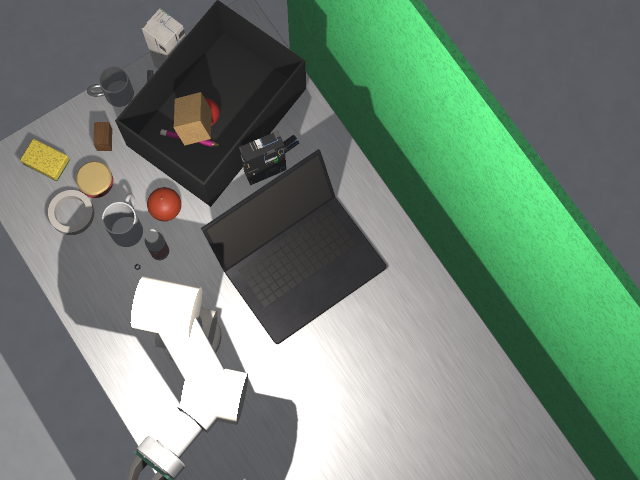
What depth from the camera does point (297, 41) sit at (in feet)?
10.80

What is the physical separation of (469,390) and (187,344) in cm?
73.0

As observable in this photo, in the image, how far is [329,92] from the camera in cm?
329.9

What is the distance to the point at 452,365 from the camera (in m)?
2.69

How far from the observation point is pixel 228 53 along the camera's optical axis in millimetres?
2886

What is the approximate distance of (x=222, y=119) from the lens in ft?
9.32

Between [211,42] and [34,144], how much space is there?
1.632ft

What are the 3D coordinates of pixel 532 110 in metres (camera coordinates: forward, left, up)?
(3.762, -0.688, 0.419)

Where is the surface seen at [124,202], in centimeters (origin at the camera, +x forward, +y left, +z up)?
(268.5, 45.1, 8.7)

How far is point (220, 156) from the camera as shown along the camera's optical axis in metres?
2.81

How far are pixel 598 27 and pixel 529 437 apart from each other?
1.72m

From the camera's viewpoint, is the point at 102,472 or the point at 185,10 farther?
the point at 185,10

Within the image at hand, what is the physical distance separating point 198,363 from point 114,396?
0.45 metres

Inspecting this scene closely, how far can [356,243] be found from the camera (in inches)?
108.25

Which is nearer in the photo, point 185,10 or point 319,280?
point 319,280

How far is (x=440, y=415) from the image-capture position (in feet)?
8.71

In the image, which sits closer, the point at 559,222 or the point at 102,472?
the point at 559,222
